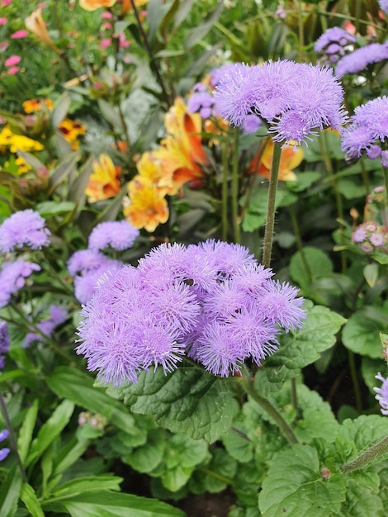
### Let me know the depth of the green leaf at x=114, y=505. (Unit: centimetres)
34.5 cm from the camera.

### How far away does the orange alstroemeria bloom at x=285, y=162 sit from the point where this was shot? (Unit: centimetres)
It's 43.8 cm away.

### need distance the green leaf at x=114, y=505 to the orange alstroemeria bloom at x=285, y=162
(Unit: centimetres)
Straight line: 21.0 cm.

